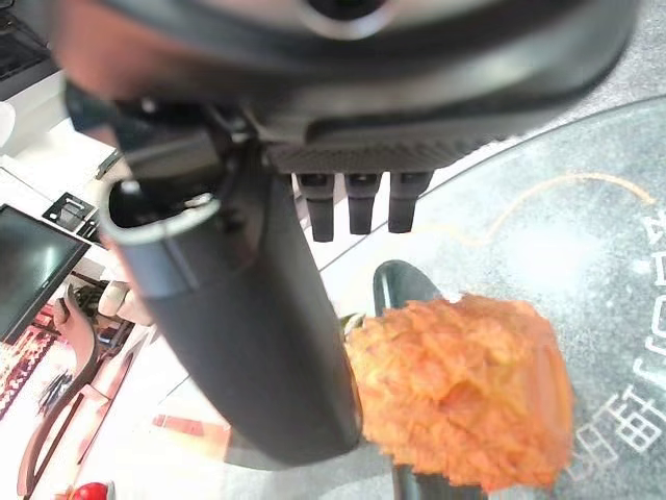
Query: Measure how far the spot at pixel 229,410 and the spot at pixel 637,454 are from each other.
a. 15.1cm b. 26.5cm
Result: a.
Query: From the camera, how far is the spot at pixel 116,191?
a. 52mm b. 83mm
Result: a.
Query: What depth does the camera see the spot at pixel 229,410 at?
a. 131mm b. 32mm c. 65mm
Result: c.
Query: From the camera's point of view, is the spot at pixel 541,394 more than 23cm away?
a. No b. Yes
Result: a.
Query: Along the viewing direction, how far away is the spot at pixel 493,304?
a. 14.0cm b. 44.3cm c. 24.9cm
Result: a.
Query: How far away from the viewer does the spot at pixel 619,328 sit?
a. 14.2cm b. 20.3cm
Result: a.
